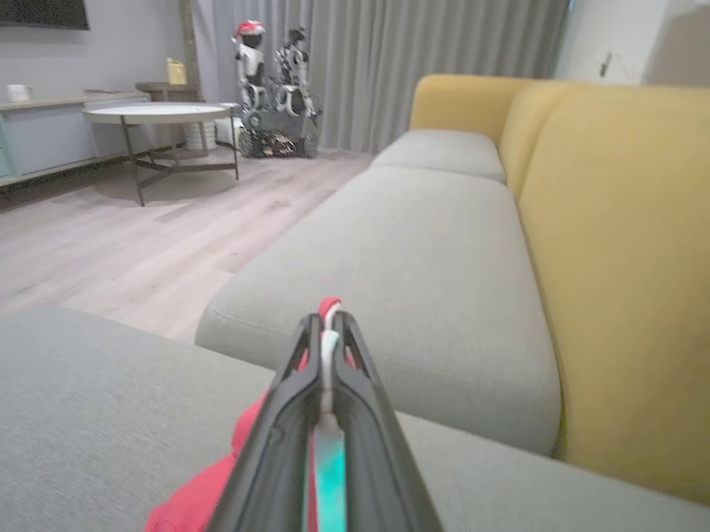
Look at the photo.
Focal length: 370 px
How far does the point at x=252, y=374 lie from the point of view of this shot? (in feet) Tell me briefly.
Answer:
Close to 1.3 feet.
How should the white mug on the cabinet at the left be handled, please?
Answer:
Grip it gently and keep it upright
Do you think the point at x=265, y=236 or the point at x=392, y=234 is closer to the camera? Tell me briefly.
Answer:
The point at x=392, y=234 is the nearer one.
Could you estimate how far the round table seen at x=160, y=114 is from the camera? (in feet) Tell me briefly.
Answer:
Maybe 5.9 feet.
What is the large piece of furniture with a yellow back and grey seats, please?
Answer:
A sofa
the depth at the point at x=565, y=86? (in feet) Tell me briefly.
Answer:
Looks like 4.5 feet.
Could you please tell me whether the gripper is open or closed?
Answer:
The gripper is closed, with its tips together.
